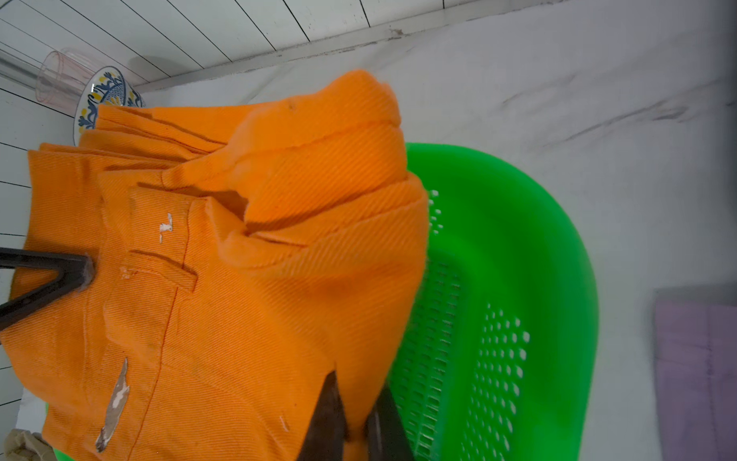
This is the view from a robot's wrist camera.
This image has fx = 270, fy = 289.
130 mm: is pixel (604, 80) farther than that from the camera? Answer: Yes
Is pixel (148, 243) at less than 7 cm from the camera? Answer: No
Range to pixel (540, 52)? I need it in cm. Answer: Close to 21.3 cm.
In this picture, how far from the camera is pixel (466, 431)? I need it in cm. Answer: Roughly 16.7 cm from the viewpoint.
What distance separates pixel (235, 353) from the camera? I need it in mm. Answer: Approximately 145 mm.
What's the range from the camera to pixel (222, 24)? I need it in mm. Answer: 306 mm or so.
